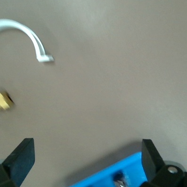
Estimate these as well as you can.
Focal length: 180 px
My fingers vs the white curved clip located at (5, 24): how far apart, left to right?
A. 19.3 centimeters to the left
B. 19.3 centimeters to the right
A.
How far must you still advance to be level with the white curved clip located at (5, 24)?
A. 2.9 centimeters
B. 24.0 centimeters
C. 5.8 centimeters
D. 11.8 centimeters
B.
